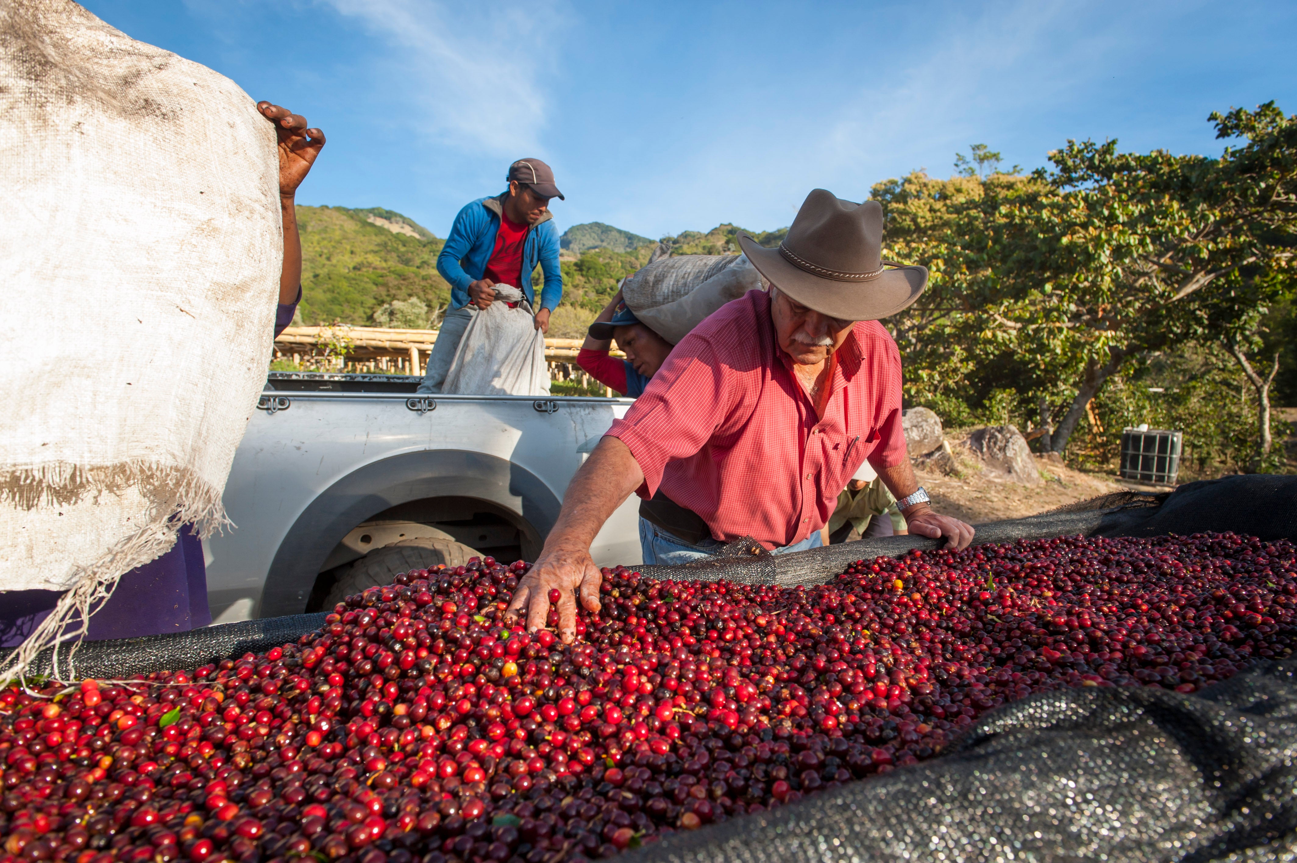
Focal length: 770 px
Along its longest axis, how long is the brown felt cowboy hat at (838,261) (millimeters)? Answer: 375 mm end to end.
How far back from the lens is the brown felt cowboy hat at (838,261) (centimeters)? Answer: I'd estimate 151.5 cm.
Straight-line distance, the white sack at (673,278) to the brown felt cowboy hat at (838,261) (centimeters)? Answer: 77.6 cm or so.
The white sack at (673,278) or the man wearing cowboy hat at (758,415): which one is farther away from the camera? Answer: Farther: the white sack
